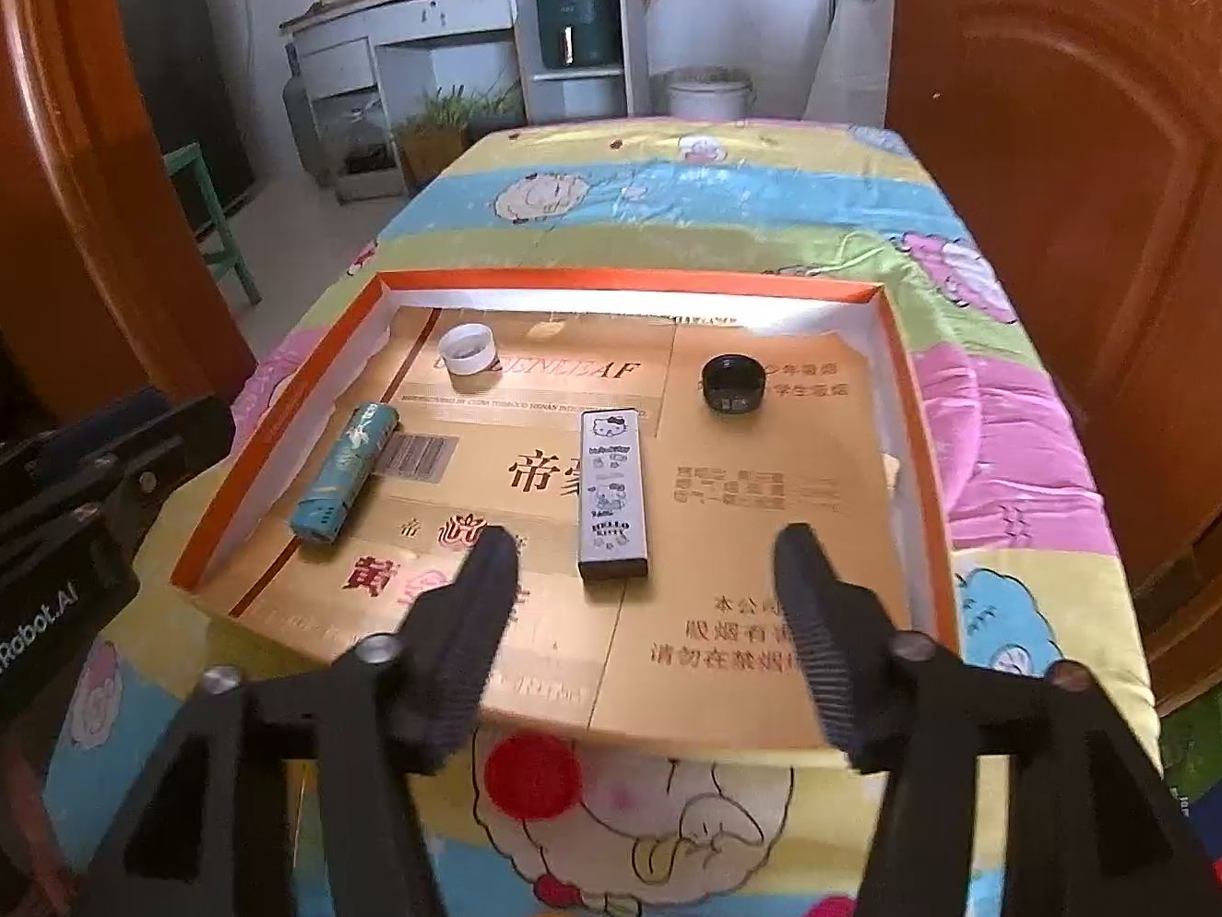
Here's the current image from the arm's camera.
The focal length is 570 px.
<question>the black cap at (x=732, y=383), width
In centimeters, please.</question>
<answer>Roughly 3.0 centimeters</answer>
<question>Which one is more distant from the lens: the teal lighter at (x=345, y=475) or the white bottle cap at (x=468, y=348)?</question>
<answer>The white bottle cap</answer>
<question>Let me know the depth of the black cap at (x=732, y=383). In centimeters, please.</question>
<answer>Roughly 26.1 centimeters</answer>
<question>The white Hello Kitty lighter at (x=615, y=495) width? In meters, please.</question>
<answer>Roughly 0.025 meters</answer>
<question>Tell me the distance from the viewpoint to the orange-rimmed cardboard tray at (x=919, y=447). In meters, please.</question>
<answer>Roughly 0.207 meters</answer>
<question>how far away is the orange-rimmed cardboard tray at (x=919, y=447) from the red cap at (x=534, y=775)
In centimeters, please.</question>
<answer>Roughly 18.6 centimeters</answer>
